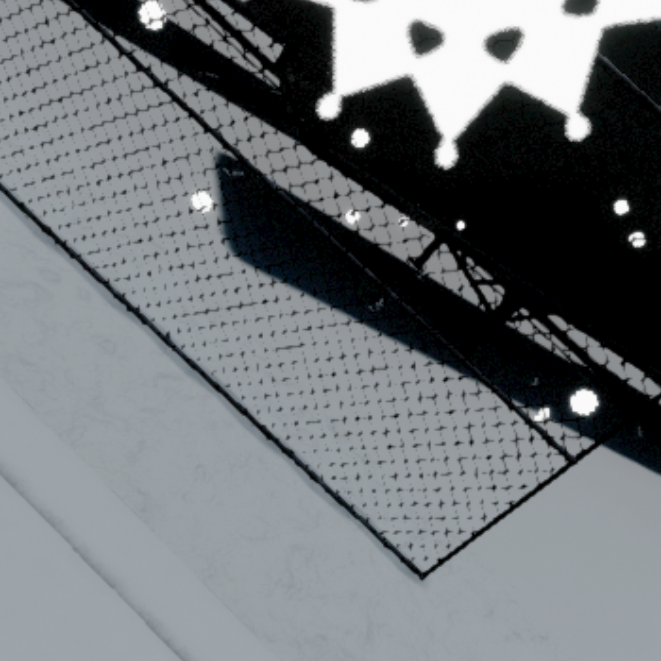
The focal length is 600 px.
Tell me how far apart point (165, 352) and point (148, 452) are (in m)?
0.98

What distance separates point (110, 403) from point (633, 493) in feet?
26.8

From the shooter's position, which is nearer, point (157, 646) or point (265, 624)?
point (157, 646)

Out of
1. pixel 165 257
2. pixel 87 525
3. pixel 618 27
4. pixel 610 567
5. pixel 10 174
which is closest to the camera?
pixel 87 525

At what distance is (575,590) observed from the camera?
225 inches

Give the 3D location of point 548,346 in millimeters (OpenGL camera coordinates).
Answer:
(4418, -385, -12261)

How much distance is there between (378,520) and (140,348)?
2113mm

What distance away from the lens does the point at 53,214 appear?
4.71 m

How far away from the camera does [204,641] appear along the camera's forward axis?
8.62 ft

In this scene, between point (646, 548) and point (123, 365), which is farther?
point (646, 548)

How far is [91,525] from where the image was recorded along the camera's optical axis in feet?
8.92

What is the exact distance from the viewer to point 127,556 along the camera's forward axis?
2.72 m

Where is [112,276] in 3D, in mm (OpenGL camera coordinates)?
(-1633, 378, -4580)

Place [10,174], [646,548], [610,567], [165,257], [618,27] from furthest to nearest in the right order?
[646,548], [610,567], [618,27], [165,257], [10,174]

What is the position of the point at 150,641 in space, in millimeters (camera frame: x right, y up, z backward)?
(-785, -1360, -2513)

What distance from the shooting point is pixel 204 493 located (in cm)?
355

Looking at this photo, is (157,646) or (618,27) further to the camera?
(618,27)

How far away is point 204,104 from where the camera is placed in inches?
376

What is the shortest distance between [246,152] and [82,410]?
6.45m

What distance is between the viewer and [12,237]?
4222mm

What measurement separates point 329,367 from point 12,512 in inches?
143

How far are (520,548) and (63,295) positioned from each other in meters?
4.57

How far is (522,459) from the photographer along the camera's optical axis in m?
7.22
